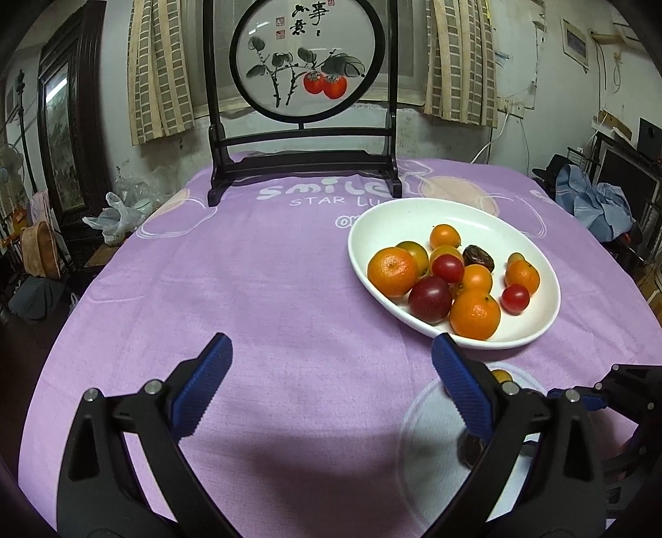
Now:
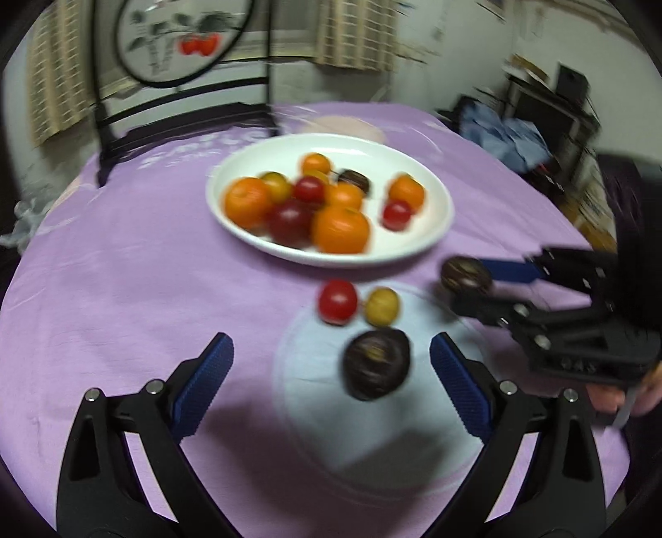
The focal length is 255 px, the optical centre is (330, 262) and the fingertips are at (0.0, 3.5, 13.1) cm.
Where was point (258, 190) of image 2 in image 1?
[405, 262]
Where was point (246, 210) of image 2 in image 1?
[395, 281]
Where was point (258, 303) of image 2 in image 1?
[392, 371]
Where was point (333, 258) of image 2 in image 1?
[467, 340]
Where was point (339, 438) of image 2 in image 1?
[440, 495]
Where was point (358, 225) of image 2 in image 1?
[492, 312]
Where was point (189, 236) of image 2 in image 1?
[322, 288]
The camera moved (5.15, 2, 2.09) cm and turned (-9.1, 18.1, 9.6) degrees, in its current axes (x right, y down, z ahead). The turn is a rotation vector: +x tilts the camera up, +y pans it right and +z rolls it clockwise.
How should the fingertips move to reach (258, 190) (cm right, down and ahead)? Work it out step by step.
Same point in image 1: (405, 262)
Lens distortion: too large to triangulate
Depth ~ 19.0 cm
Right of the camera ~ -5.7 cm
Down from the camera ~ -5.7 cm
From the fingertips = (right, down, depth) - fingertips = (-5.7, -5.7, 19.0) - (0.0, 3.5, 13.1) = (-5.7, -9.2, 5.9) cm
Would closing now pinch that exact spot? no
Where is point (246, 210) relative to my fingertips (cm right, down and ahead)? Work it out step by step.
Same point in image 1: (395, 281)
Lens distortion: too large to triangulate
Depth ~ 18.6 cm
Right of the camera ~ -6.5 cm
Down from the camera ~ -4.1 cm
From the fingertips = (right, down, depth) - fingertips = (-6.5, -4.1, 18.6) - (0.0, 3.5, 13.1) = (-6.5, -7.6, 5.5) cm
Would closing now pinch that exact spot? no
